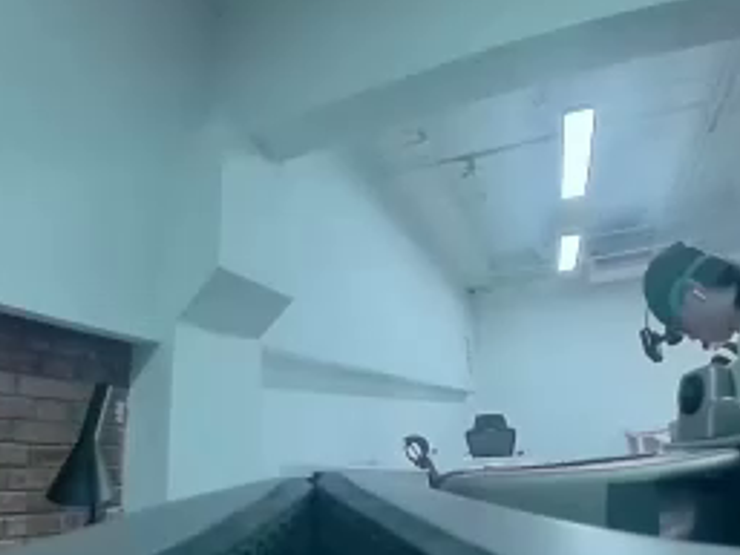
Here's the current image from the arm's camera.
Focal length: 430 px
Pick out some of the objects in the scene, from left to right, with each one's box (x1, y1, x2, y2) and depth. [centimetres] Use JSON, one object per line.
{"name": "black desk lamp", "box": [46, 382, 115, 523], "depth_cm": 77.0}
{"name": "black office chair", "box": [466, 414, 518, 457], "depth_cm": 385.2}

